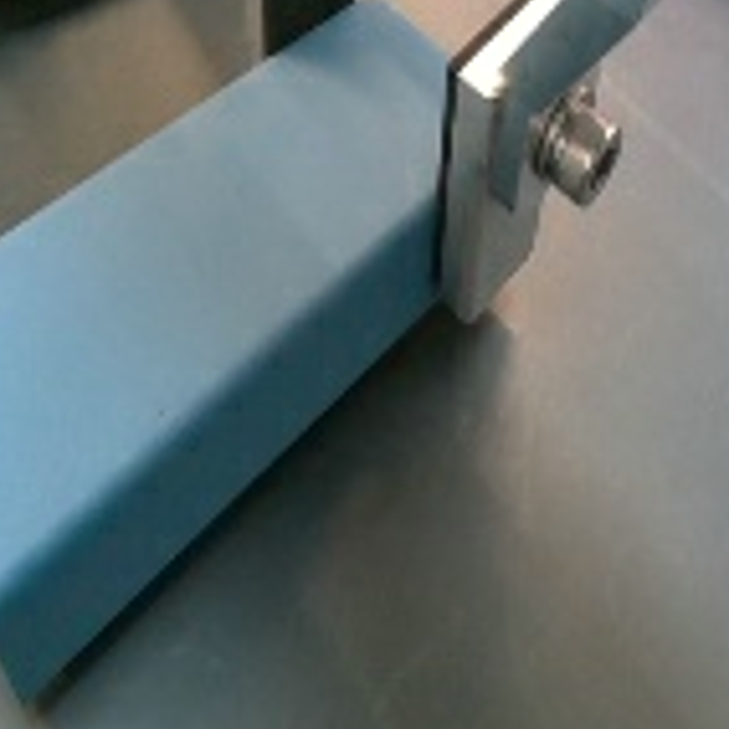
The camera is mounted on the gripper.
**Compare the depth of the spot at pixel (x=634, y=685) and the spot at pixel (x=700, y=423). Which is farther?**
The spot at pixel (x=700, y=423)

**What's the spatial distance between the spot at pixel (x=100, y=387) and the spot at pixel (x=557, y=634)?**
7.2 centimetres

**Let me know the depth of the spot at pixel (x=387, y=110).**
14.5 centimetres

**Calculate the distance from the spot at pixel (x=387, y=110) to the spot at pixel (x=634, y=685).**
8.3 centimetres

**Between the spot at pixel (x=238, y=356) and the spot at pixel (x=192, y=469), what's the distance?**
1.4 centimetres

